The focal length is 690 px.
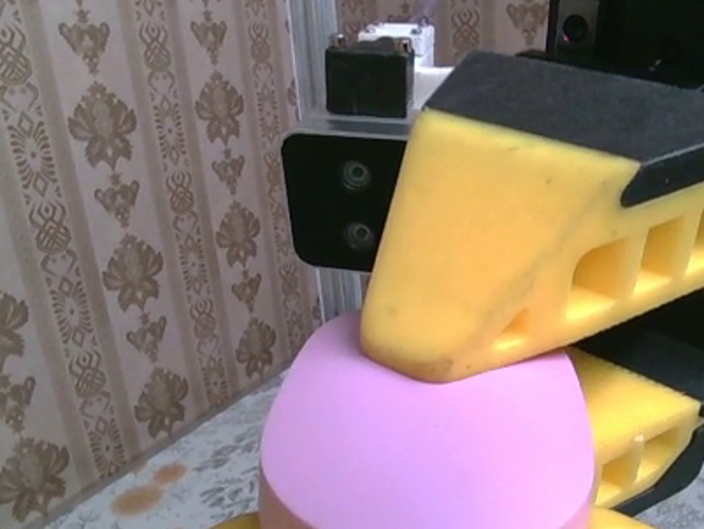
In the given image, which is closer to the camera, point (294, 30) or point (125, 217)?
point (125, 217)

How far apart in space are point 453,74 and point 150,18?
610mm

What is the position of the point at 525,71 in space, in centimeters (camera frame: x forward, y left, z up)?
(10.6, -2.7, 3.0)

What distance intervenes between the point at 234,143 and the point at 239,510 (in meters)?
0.39

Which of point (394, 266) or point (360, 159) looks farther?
point (360, 159)

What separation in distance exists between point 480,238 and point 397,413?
0.02m

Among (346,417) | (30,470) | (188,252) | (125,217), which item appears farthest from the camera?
(188,252)

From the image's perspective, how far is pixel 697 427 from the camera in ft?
0.41

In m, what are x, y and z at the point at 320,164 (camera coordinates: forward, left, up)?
(0.179, 0.008, 0.026)

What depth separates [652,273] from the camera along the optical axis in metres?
0.10

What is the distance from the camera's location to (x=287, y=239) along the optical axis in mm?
836

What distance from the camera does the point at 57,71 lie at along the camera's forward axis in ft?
1.91

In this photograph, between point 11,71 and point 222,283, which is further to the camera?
point 222,283

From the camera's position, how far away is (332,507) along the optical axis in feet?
0.23

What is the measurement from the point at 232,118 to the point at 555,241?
69.8 centimetres

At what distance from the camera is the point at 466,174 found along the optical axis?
8.8 cm

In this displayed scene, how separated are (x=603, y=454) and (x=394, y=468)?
5.4 cm

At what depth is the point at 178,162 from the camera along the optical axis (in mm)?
690

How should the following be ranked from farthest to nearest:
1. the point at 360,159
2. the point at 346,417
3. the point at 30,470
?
1. the point at 30,470
2. the point at 360,159
3. the point at 346,417

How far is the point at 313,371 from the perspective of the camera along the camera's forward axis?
3.51 inches

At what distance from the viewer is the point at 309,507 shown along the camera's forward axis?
0.07 meters

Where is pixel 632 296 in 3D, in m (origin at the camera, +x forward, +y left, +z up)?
(0.093, -0.039, -0.004)

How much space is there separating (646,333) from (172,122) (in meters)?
0.60
